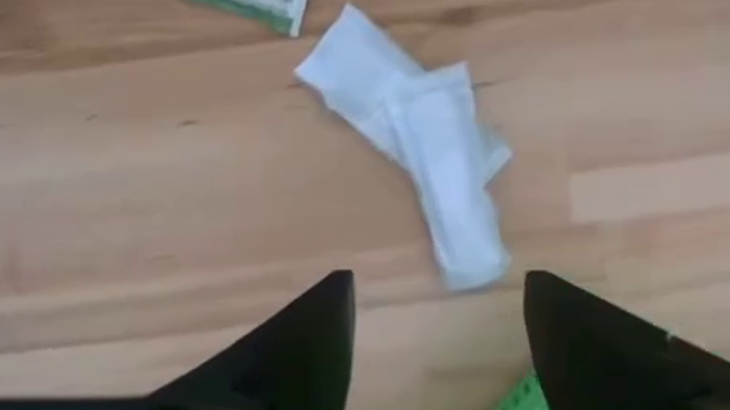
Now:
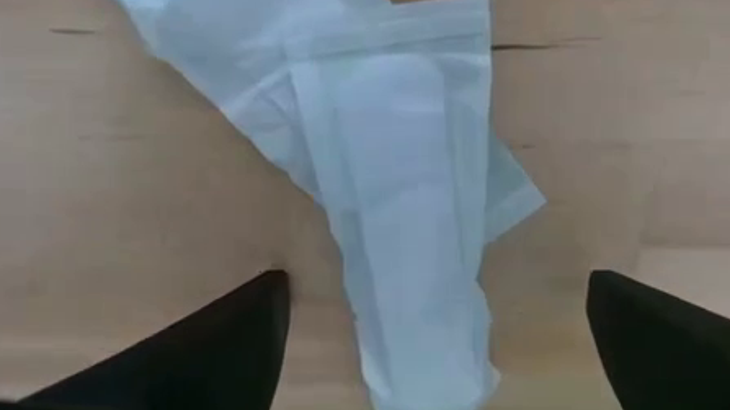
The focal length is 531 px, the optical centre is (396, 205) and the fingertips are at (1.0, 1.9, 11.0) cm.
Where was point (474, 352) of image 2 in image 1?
[492, 232]
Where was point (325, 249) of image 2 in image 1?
[410, 190]
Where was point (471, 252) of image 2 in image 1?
[481, 179]
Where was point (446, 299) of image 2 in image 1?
[473, 203]
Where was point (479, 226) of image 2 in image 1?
[483, 168]
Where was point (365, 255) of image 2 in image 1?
[431, 186]
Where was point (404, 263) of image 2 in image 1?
[448, 181]
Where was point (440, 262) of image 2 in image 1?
[465, 179]
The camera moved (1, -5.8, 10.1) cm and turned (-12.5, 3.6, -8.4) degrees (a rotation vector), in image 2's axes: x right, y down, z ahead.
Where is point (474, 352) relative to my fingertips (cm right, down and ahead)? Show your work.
Same point in image 1: (492, 232)
Lens distortion: small
Without the rotation = (492, 232) rotated by (12.5, -3.6, 8.4) degrees = (462, 127)
Shift in y = 127 - 352 = -225 px
Pixels from centre = 127 - 205 = -78 px
Depth = (focal length × move down - pixels from centre × move ahead) / shift = (531 × (-5.8) - (-78) × 10.1) / (-225) = (-3079.8 - (-787.8)) / (-225) = -2292 / (-225) = 10.2 cm
Right of the camera = (x - centre x) × depth / focal length = (474 - 396) × 10.2 / 531 = 1.5 cm
Down from the camera = (y - centre y) × depth / focal length = (352 - 205) × 10.2 / 531 = 2.8 cm
From the fingertips = (right, down, depth) - fingertips = (1.5, 2.8, 10.2) - (1.0, 1.9, 11.0) = (0.5, 0.9, -0.8) cm
Is that point where the fingertips would close? yes
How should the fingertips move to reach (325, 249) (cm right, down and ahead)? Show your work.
Same point in image 1: (410, 190)
Lens distortion: small
Without the rotation = (410, 190) rotated by (12.5, -3.6, 8.4) degrees = (387, 72)
Shift in y = 72 - 249 = -177 px
Pixels from centre = 72 - 205 = -133 px
Depth = (focal length × move down - pixels from centre × move ahead) / shift = (531 × (-5.8) - (-133) × 10.1) / (-177) = (-3079.8 - (-1343.3)) / (-177) = -1736.5 / (-177) = 9.8 cm
Right of the camera = (x - centre x) × depth / focal length = (325 - 396) × 9.8 / 531 = -1.3 cm
Down from the camera = (y - centre y) × depth / focal length = (249 - 205) × 9.8 / 531 = 0.8 cm
From the fingertips = (right, down, depth) - fingertips = (-1.3, 0.8, 9.8) - (1.0, 1.9, 11.0) = (-2.3, -1.1, -1.2) cm
Is that point where the fingertips would close? maybe
